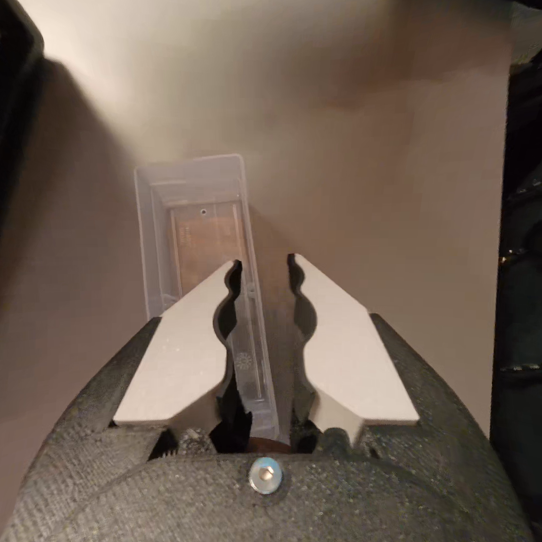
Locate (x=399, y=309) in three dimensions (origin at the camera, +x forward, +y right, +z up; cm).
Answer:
(17.9, 8.4, -2.7)

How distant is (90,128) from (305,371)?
0.216 metres

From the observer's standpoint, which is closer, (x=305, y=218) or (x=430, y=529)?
(x=430, y=529)

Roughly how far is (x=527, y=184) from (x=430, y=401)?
28.5 centimetres

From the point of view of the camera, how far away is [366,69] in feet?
0.705

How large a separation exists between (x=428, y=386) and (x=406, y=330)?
117 mm

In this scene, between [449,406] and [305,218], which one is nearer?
[449,406]

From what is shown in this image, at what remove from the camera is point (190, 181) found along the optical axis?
0.541 feet

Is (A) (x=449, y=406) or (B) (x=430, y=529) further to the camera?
(A) (x=449, y=406)

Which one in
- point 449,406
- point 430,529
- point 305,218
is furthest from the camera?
point 305,218

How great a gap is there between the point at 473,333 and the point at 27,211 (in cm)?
30.0

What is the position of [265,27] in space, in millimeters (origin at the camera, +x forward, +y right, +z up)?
(216, -5, 176)

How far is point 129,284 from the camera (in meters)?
0.171

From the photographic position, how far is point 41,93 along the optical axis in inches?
7.63

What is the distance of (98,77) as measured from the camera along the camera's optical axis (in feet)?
0.653

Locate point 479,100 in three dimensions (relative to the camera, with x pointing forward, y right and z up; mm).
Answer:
(216, 153, 123)

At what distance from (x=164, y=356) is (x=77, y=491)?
0.034 metres

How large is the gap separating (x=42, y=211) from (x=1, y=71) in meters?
0.084

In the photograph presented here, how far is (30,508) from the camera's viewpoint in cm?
4.5

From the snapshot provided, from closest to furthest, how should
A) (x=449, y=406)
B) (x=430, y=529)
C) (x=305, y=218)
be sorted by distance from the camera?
(x=430, y=529)
(x=449, y=406)
(x=305, y=218)

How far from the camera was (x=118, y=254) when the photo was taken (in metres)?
0.175

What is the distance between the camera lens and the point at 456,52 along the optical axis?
0.223 meters

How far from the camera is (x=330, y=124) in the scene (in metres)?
0.204
